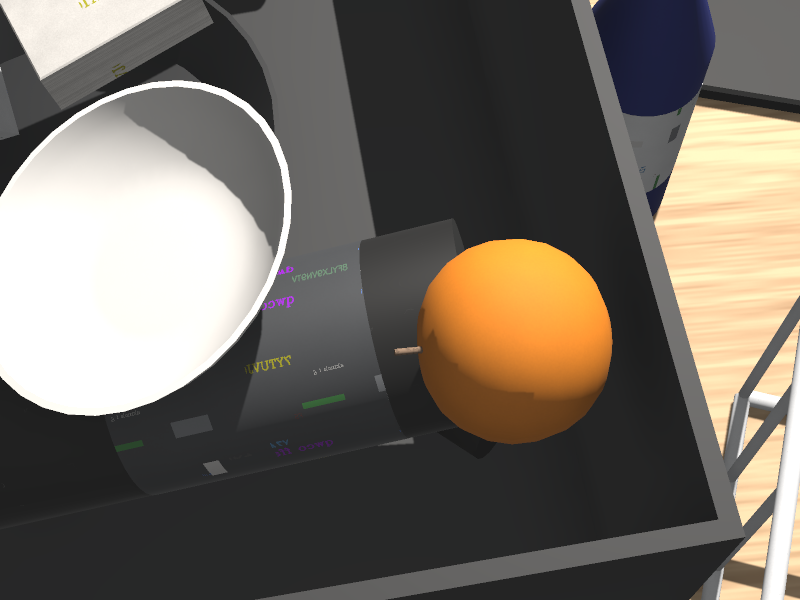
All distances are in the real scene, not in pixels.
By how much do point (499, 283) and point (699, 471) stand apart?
0.300ft

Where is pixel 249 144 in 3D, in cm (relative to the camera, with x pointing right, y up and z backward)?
(-6.1, 6.3, -52.0)

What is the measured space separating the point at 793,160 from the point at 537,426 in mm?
345

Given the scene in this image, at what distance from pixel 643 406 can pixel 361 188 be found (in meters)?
0.27

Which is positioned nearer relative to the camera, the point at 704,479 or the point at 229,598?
the point at 704,479

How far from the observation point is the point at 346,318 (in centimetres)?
51.1

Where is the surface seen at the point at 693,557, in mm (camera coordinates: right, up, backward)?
(97, -85, -419)

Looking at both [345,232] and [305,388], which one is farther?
[345,232]

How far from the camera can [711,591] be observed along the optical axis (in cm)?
60.6

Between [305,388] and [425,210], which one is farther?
[425,210]

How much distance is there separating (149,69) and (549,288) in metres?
0.39

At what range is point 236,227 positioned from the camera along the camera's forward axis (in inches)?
20.60

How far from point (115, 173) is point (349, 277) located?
11.7 centimetres

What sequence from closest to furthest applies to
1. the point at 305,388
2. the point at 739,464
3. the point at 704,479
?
the point at 704,479 → the point at 305,388 → the point at 739,464

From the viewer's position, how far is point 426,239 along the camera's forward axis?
0.53 meters

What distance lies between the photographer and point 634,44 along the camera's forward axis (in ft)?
1.84

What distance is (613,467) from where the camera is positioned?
0.56 m

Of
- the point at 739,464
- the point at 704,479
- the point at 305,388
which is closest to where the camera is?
the point at 704,479

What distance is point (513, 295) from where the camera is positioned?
0.43 meters

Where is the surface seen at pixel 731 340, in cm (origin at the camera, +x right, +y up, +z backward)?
(17.5, -2.1, -67.2)

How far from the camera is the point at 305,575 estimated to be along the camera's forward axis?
61.9 centimetres

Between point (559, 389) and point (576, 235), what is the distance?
0.14 m

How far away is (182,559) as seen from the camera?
2.045 feet
